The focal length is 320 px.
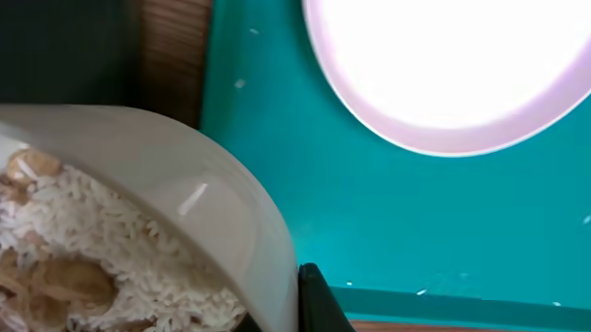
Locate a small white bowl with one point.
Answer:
[131,203]

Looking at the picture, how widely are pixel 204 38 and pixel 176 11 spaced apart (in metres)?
0.019

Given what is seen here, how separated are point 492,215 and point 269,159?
167mm

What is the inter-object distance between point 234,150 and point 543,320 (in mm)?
283

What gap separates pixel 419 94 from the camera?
189mm

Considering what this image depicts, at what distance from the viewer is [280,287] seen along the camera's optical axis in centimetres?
7.4

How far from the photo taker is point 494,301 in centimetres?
25.2

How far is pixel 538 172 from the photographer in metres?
0.220

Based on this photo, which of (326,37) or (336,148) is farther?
(336,148)

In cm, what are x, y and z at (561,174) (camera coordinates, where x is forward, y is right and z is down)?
(22.2, 19.0, 0.6)

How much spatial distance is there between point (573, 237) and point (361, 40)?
0.228 meters

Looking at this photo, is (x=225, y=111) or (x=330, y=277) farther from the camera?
(x=330, y=277)

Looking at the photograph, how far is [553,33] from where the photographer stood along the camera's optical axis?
181 millimetres

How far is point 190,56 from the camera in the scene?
0.173 m

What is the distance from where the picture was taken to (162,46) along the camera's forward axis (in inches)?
6.68

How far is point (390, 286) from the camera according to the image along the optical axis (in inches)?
9.31

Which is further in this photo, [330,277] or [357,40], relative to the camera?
[330,277]

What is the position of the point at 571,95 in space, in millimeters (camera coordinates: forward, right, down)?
(181, 161, -41)
